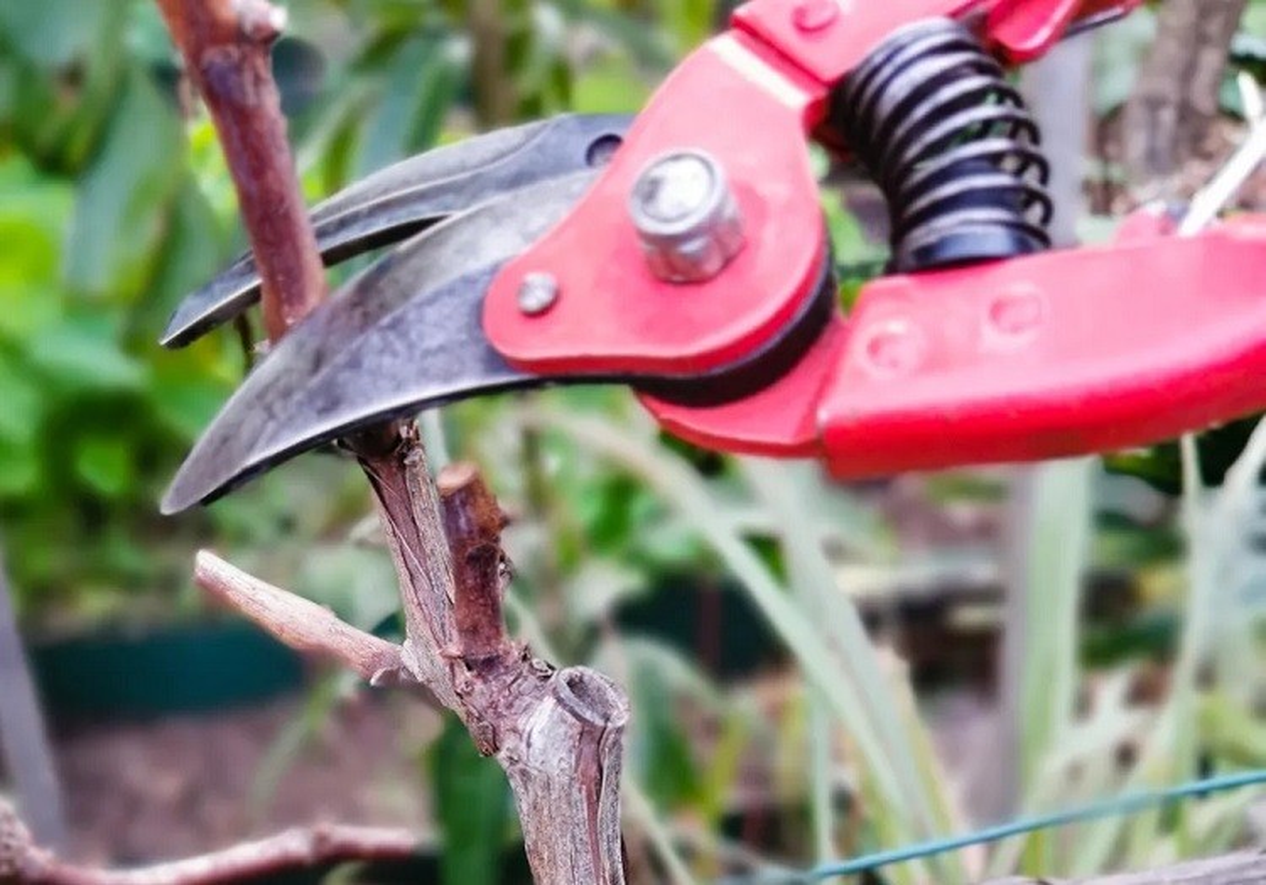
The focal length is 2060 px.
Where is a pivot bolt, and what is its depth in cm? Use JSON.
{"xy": [686, 217], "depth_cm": 23.9}
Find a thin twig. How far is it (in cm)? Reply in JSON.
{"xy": [299, 620], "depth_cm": 25.3}
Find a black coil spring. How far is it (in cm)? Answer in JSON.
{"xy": [946, 147], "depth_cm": 25.1}
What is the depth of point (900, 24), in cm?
25.6
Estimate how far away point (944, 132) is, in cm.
24.8
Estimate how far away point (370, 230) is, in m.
0.258
